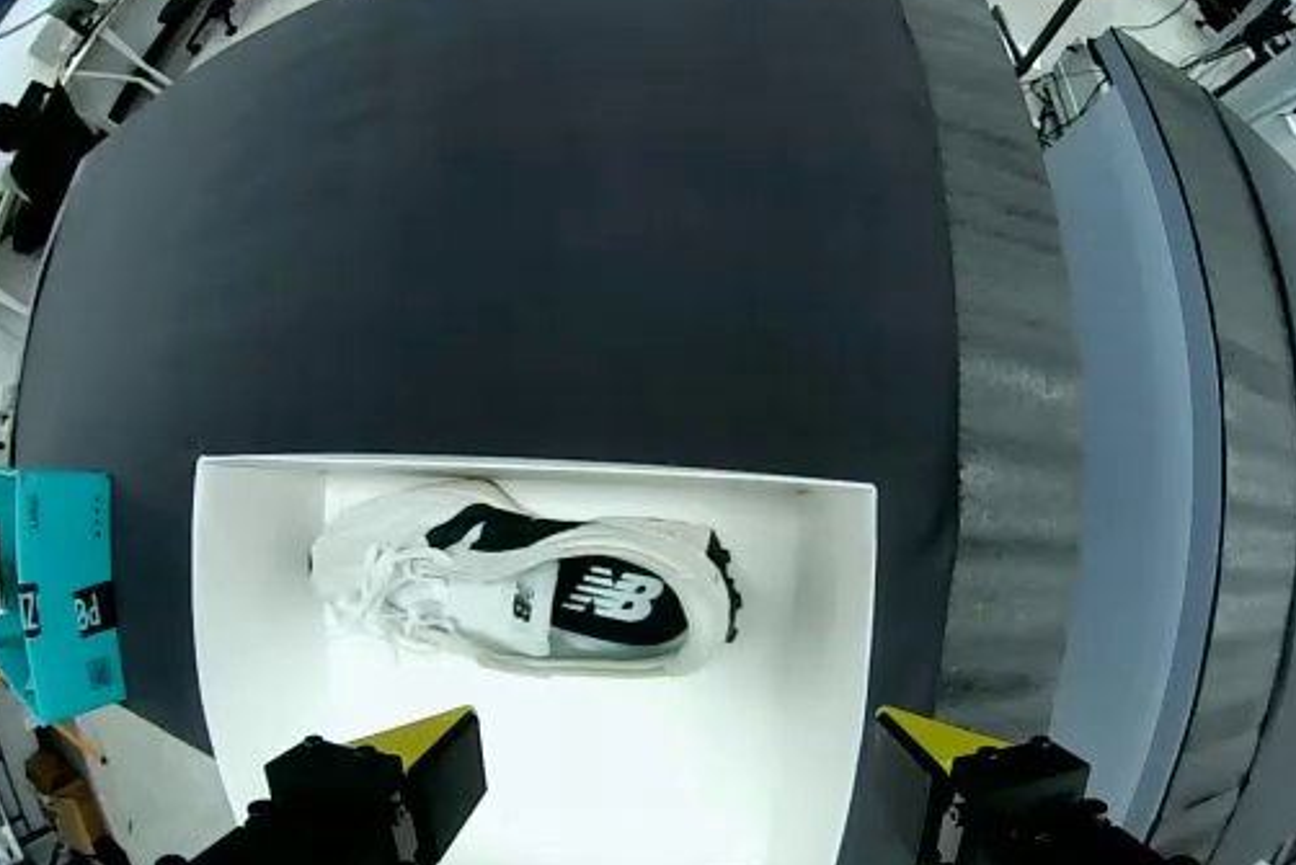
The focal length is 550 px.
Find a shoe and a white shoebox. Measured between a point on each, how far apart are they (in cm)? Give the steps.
Shoe: at (440, 564), depth ≈ 28.9 cm
White shoebox: at (646, 848), depth ≈ 36.6 cm
Gap across the image ≈ 25.6 cm
Depth gap = 36.6 - 28.9 = 7.7 cm
Distance = √(gap across the image² + depth gap²) = √(25.6² + 7.7²) = 26.7 cm
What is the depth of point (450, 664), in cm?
36.9
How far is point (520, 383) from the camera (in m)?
0.37
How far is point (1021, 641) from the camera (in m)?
0.36
